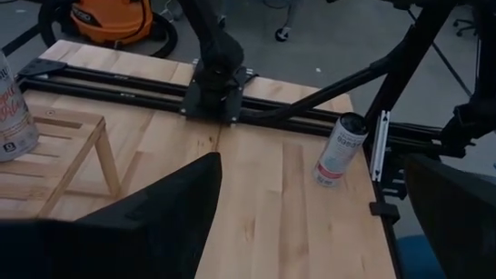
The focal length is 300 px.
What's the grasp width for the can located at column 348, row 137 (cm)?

5.3 centimeters.

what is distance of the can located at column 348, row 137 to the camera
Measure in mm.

502 millimeters.

